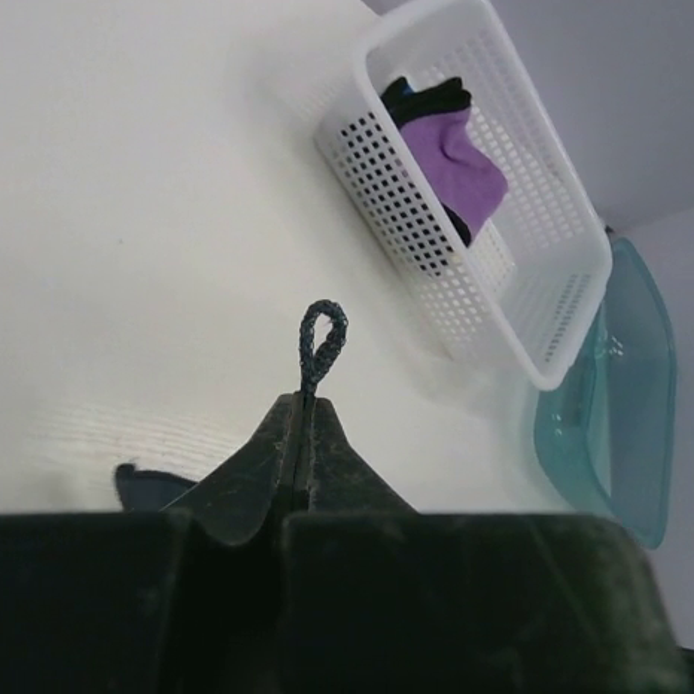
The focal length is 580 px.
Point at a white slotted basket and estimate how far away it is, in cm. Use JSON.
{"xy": [521, 291], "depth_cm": 67.8}
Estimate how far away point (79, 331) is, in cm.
36.2
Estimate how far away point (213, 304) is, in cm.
42.8
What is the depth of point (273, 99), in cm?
50.2
